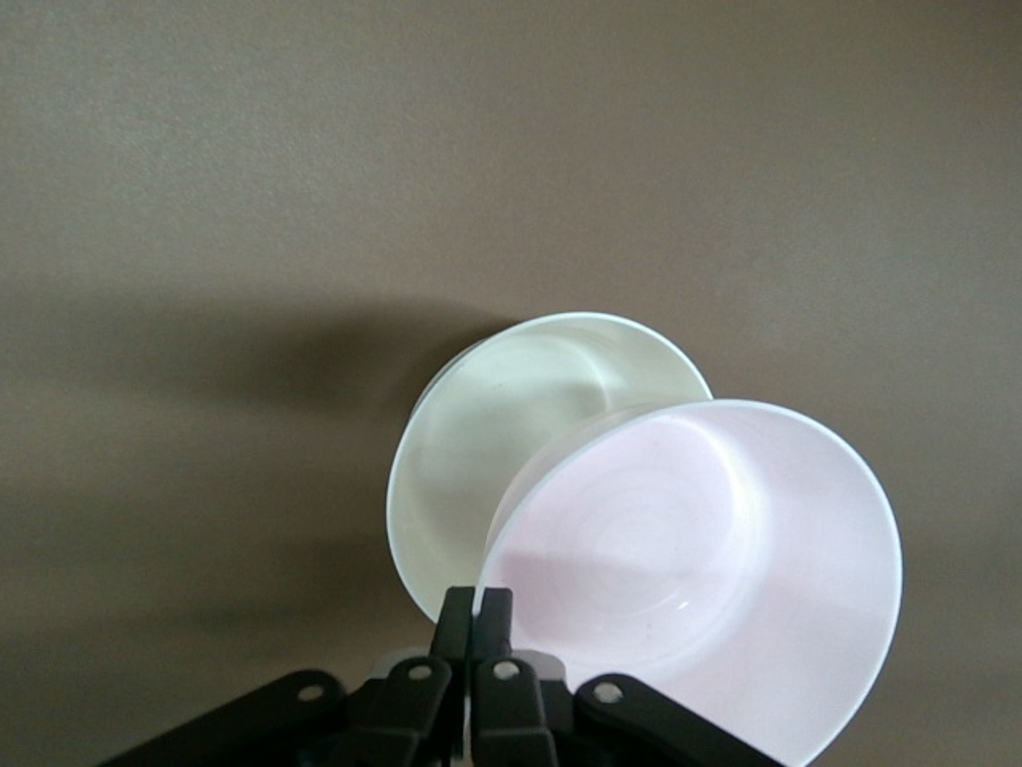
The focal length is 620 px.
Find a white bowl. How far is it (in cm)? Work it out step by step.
Location: (522, 387)
Edge pixels: (388, 534), (644, 327)
Size in the image = sqrt((644 - 388)**2 + (534 - 327)**2) = 329 px
Physical size ~ 12.3 cm
Distance = focal length * physical size / size in the image = 620 * 12.3 / 329 = 23.2 cm
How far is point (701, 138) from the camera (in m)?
0.237
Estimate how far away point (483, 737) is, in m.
0.091
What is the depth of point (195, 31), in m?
0.176
